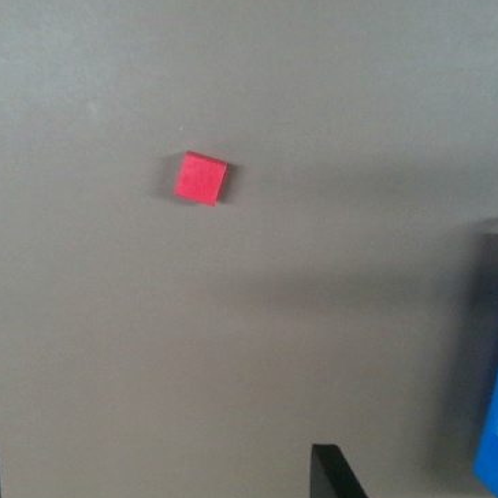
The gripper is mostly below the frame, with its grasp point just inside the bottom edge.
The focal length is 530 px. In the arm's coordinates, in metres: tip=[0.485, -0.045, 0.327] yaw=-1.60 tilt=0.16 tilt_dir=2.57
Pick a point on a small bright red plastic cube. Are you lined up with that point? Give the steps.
Small bright red plastic cube: pixel (201, 177)
Spot straight below the gripper: (206, 266)
Gap right in the picture ≈ -0.002 m
Gap up in the picture ≈ 0.082 m
Picture right, in the arm's axes = (cos(yaw), sin(yaw)) = (cos(-1.60), sin(-1.60)) = (-0.029, -1.000)
Picture up, in the arm's axes = (-sin(yaw), cos(yaw)) = (1.000, -0.029)
Move = gap right × picture right + gap up × picture up = -0.002 × (-0.029, -1.000) + 0.082 × (1.000, -0.029) = (0.082, 0.000) m
Goal = tip + move = (0.485, -0.045) + (0.082, 0.000) = (0.567, -0.045) m
Distance to move = √(0.082² + 0.000²) = 0.082 m
Lined up (within 0.02 m)? 0.082 ≥ 0.02, so no
